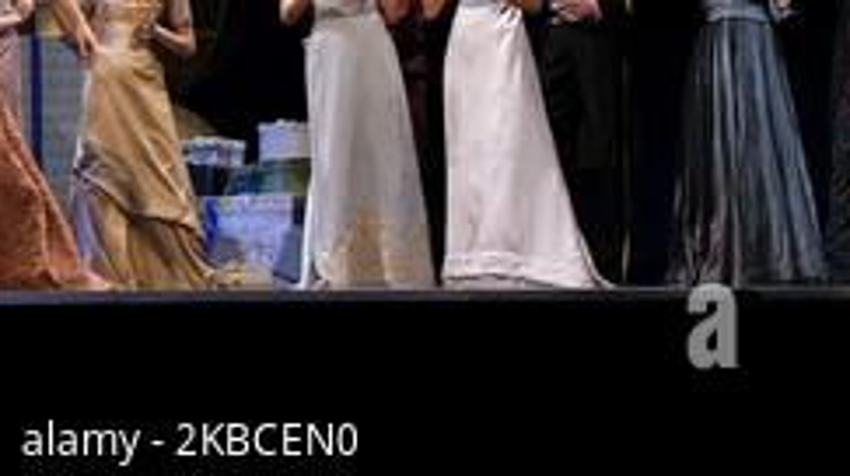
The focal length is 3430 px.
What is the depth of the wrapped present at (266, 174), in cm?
1074.2
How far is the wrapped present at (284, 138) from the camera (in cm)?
1084.4
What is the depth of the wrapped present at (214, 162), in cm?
1093.0
